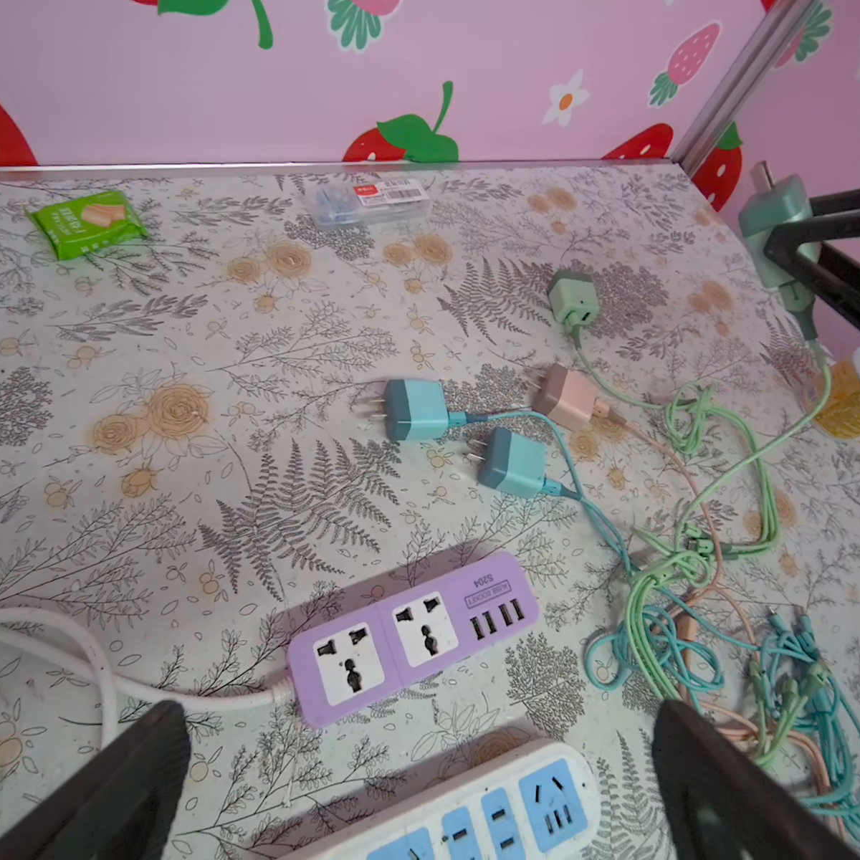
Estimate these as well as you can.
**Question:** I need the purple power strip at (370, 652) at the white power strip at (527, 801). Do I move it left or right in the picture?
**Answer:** right

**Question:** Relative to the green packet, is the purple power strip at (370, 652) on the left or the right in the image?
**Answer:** right

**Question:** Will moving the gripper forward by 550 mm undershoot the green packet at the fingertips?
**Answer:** No

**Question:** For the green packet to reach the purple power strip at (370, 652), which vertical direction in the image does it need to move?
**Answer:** down

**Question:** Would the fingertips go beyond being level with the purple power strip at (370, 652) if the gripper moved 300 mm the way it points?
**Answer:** Yes

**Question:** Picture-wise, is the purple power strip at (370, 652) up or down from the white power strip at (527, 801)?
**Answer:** up

